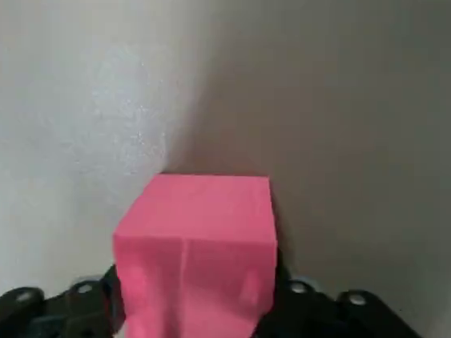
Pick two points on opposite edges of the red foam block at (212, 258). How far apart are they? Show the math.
Actual size ≈ 5.6 cm
Edges: (115, 258), (275, 258)
Apparent size = 275 - 115 = 160 px
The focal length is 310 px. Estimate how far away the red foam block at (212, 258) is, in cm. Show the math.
Depth = focal length × actual size / apparent size = 310 × 5.6 / 160 = 10.8 cm
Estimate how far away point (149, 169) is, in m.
0.168
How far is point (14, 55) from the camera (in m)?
0.157
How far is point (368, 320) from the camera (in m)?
0.088
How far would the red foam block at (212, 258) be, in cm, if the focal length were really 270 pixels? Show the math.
Depth = focal length × actual size / apparent size = 270 × 5.6 / 160 = 9.4 cm
